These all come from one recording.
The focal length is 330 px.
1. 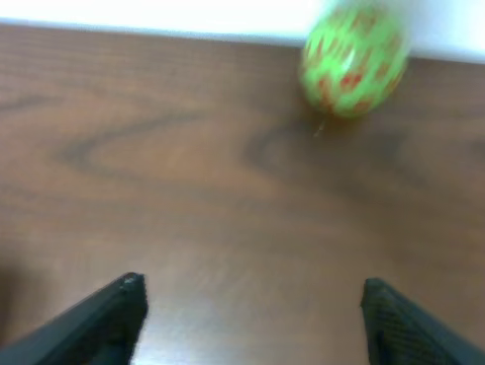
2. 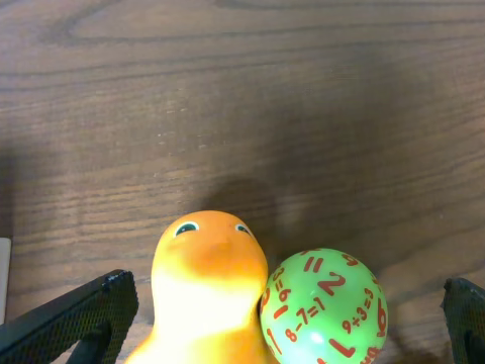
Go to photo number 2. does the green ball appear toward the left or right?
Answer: right
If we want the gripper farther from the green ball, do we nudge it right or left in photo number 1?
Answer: left
